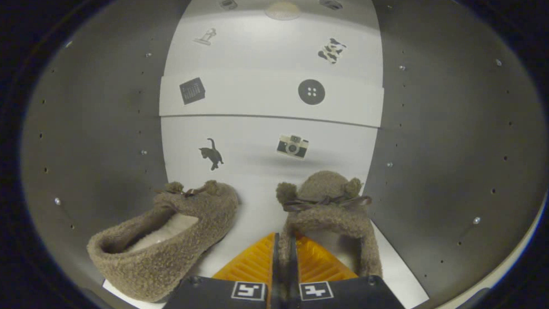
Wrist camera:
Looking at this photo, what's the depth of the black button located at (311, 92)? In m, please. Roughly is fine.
About 0.22 m
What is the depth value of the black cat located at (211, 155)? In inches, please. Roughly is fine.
About 10 in
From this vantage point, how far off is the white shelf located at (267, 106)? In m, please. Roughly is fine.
About 0.22 m
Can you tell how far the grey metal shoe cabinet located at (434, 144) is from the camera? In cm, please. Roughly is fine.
About 13 cm
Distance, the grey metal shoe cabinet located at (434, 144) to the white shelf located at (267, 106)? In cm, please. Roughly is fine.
About 21 cm
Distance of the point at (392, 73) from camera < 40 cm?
Yep
